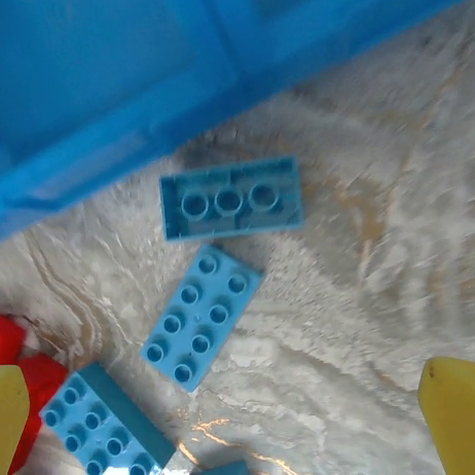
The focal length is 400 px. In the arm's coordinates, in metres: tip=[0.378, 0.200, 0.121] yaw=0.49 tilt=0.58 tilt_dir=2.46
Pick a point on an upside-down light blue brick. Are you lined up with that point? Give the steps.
Upside-down light blue brick: pixel (231, 199)
Spot straight below the gripper: (276, 318)
Gap right in the image ≈ -0.017 m
Gap up in the image ≈ 0.058 m
Image right, in the arm's axes = (cos(yaw), sin(yaw)) = (cos(0.49), sin(0.49)) = (0.882, 0.471)
Image up, in the arm's axes = (-sin(yaw), cos(yaw)) = (-0.471, 0.882)
Move = gap right × image right + gap up × image up = -0.017 × (0.882, 0.471) + 0.058 × (-0.471, 0.882) = (-0.042, 0.043) m
Target = tip + move = (0.378, 0.200) + (-0.042, 0.043) = (0.336, 0.243) m
Length of the move = √((-0.042)² + 0.043²) = 0.060 m
Lined up (within 0.02 m)? 0.060 ≥ 0.02, so no
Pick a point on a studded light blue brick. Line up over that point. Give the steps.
Studded light blue brick: pixel (201, 316)
Spot straight below the gripper: (276, 318)
Gap right in the image ≈ -0.033 m
Gap up in the image ≈ 0.004 m
Image right, in the arm's axes = (cos(yaw), sin(yaw)) = (cos(0.49), sin(0.49)) = (0.882, 0.471)
Image up, in the arm's axes = (-sin(yaw), cos(yaw)) = (-0.471, 0.882)
Move = gap right × image right + gap up × image up = -0.033 × (0.882, 0.471) + 0.004 × (-0.471, 0.882) = (-0.031, -0.012) m
Target = tip + move = (0.378, 0.200) + (-0.031, -0.012) = (0.347, 0.188) m
Length of the move = √((-0.031)² + (-0.012)²) = 0.033 m
Lined up to begin with (within 0.02 m)? 0.033 ≥ 0.02, so no
